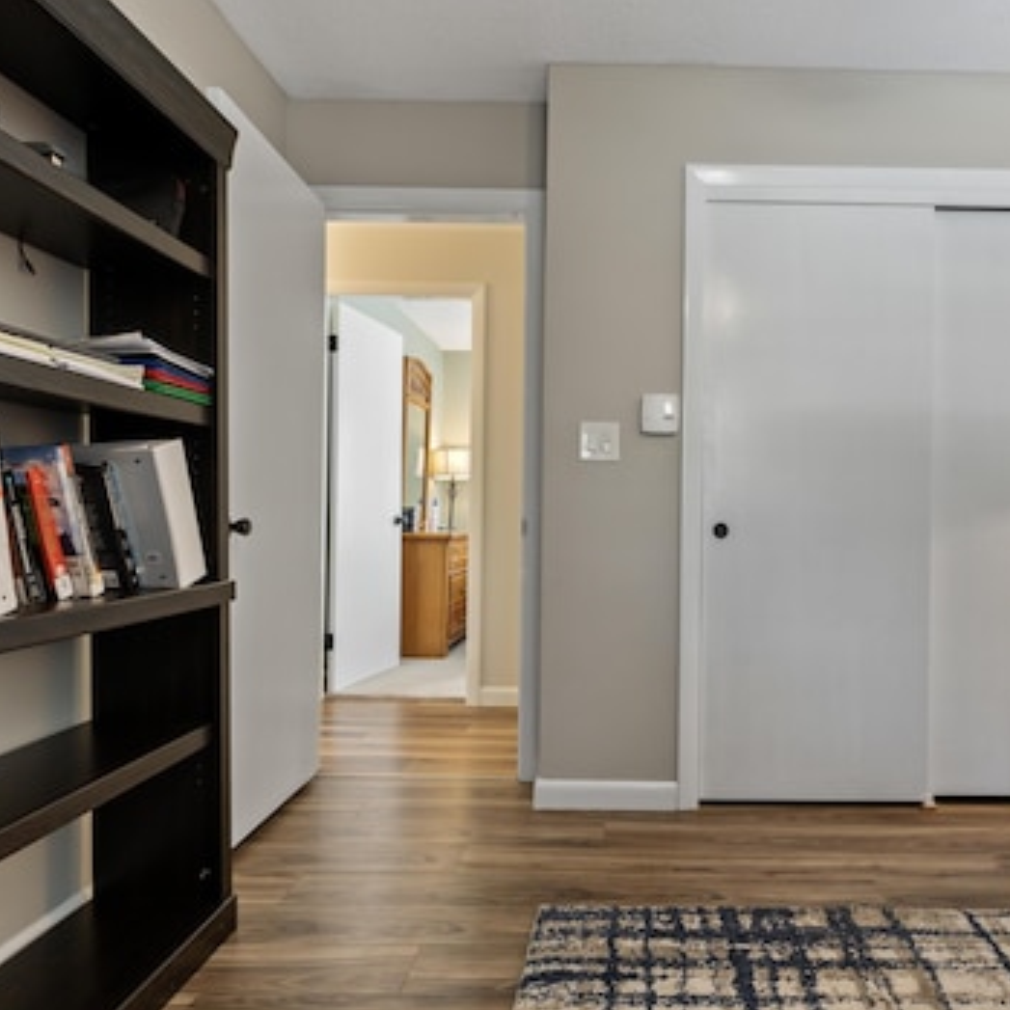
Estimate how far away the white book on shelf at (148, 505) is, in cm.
164.8
